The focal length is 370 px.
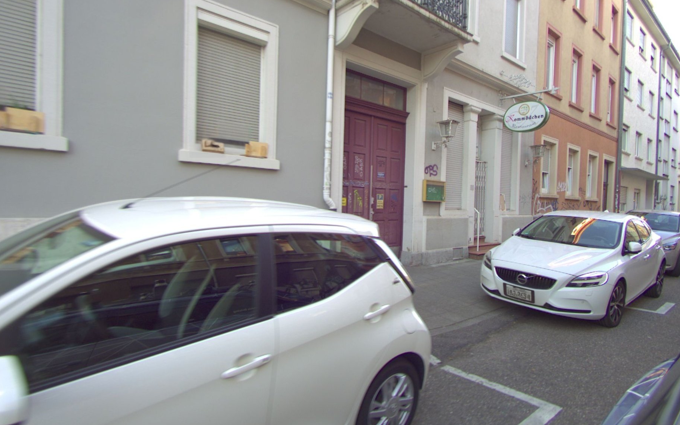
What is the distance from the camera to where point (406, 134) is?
8067mm

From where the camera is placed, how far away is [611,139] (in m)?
16.5

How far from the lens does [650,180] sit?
22998mm

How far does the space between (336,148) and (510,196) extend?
690cm

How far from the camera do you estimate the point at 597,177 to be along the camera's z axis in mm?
15711

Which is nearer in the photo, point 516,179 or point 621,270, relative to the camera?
point 621,270

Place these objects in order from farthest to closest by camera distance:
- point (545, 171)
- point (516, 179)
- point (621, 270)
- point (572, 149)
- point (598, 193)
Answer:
point (598, 193) > point (572, 149) > point (545, 171) > point (516, 179) > point (621, 270)

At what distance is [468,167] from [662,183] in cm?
2235

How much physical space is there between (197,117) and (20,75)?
72.7 inches

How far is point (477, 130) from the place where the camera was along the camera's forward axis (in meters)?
9.70

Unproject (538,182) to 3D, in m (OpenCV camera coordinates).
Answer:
(6.33, -0.92, 11.82)

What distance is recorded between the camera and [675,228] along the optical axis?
8926 millimetres

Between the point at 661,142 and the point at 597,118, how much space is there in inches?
490

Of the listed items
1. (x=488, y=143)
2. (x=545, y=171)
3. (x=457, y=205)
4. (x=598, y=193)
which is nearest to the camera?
(x=457, y=205)

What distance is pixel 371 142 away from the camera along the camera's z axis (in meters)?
7.47

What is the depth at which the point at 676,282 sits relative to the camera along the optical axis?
771cm

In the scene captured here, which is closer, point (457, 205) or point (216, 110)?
point (216, 110)

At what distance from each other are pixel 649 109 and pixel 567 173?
41.9 ft

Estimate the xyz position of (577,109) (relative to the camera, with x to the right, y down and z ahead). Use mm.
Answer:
(8791, -3679, 13690)

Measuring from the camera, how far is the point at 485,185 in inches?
406

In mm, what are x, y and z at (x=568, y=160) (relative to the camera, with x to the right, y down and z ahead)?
(8178, -1781, 13267)

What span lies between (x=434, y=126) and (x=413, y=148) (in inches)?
31.2
